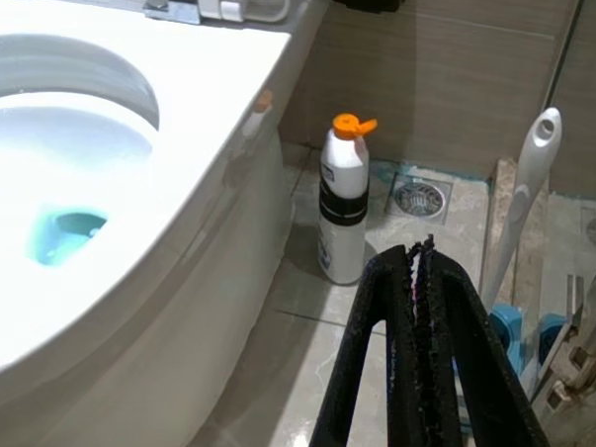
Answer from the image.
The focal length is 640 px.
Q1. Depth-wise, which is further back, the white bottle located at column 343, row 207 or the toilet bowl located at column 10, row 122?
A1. I think the white bottle.

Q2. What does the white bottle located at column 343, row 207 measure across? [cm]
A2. Best guess: 6.4 cm.

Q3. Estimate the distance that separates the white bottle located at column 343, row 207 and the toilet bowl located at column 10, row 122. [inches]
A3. It's about 15.2 in.

